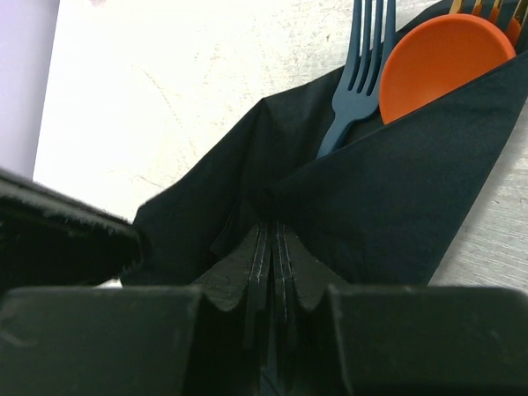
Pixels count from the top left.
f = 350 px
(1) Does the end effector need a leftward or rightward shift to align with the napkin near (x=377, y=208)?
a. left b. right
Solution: b.
